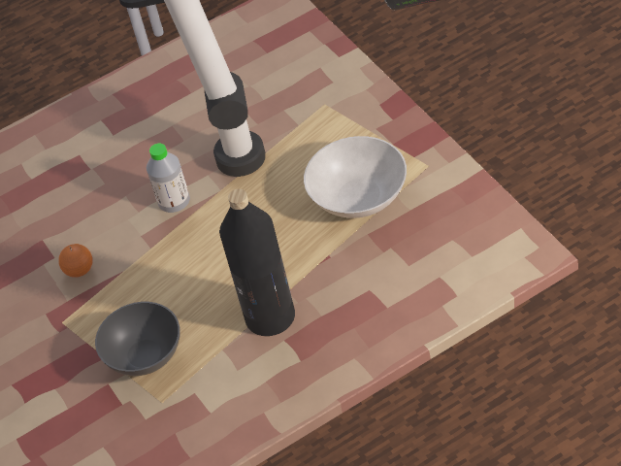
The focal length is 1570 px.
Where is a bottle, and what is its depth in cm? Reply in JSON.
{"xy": [256, 266], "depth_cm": 253.4}
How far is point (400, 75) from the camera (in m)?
4.262
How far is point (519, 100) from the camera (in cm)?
413.4
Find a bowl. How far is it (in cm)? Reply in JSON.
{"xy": [355, 176], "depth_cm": 287.7}
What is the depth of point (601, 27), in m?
4.268
